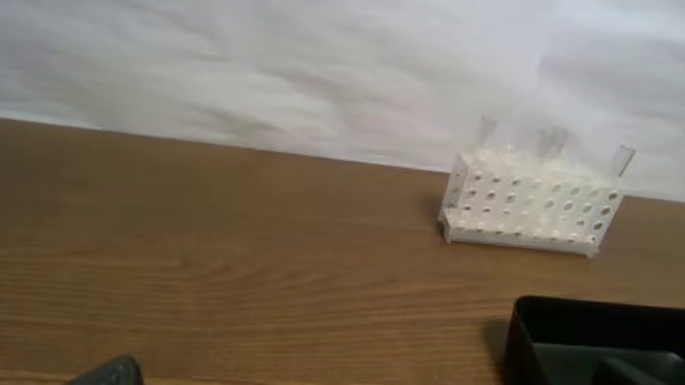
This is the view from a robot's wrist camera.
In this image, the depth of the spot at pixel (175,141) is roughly 61.8 cm.
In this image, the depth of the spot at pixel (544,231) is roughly 49.2 cm.
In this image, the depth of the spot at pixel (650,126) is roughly 63.6 cm.
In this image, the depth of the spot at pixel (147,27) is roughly 56.2 cm.
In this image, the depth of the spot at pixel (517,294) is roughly 42.3 cm.
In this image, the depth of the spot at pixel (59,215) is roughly 43.4 cm.
